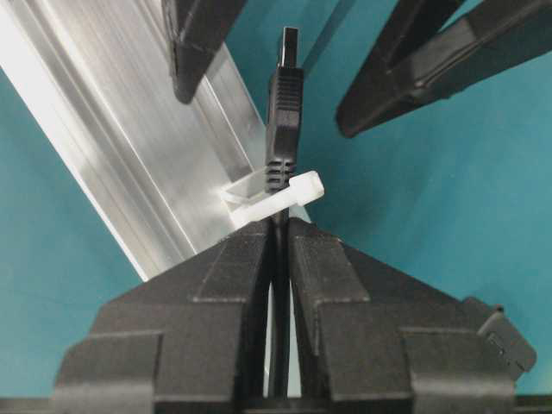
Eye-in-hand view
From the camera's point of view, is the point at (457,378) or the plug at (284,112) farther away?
The plug at (284,112).
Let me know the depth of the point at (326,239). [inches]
Roughly 5.1 inches.
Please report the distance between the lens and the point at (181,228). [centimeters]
Roughly 18.0 centimeters.
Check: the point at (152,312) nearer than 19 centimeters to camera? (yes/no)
Yes.
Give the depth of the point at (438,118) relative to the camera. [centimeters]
Roughly 24.0 centimeters.
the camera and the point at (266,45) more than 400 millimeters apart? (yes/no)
No.
